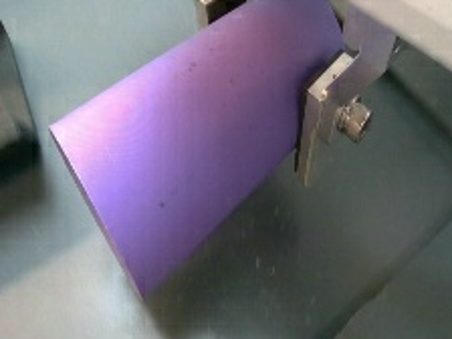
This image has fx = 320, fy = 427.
* **the short purple cylinder real-world length:** 3.4 in
